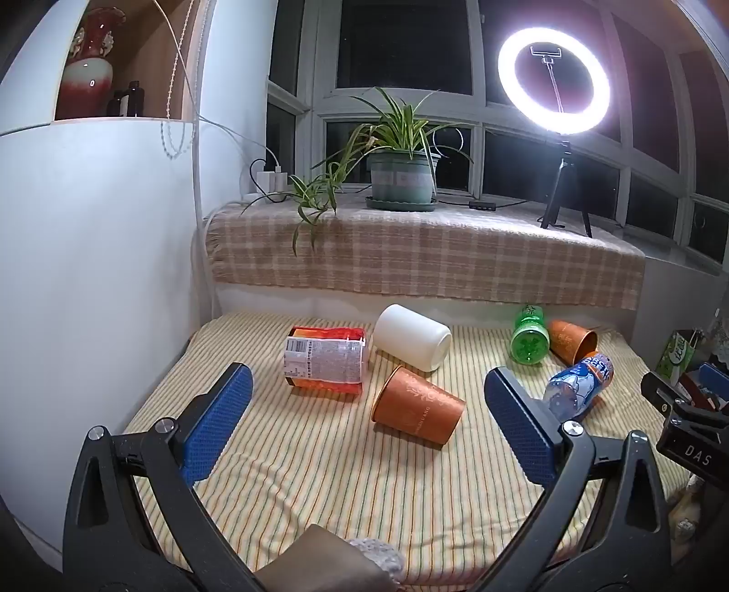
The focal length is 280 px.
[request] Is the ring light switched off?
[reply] No, the ring light is glowing brightly.
[request] How far apart are the white jar at column 413, row 337 and the potted plant at column 401, row 176 in real space, point to point? A rough figure will do.
[reply] 30 cm
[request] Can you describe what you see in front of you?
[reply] I see cups, bottles and containers lying on a striped cloth between my gripper's blue-padded fingers, with a potted plant and a lit ring light on a cloth-covered ledge by dark windows behind them.
[request] Give me the depth of the orange-labelled bottle at column 326, row 360. A rough figure will do.
[reply] It's roughly 31 cm from the lens.
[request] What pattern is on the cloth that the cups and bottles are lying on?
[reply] Thin coloured stripes
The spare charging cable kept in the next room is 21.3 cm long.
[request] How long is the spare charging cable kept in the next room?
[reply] 21.3 cm
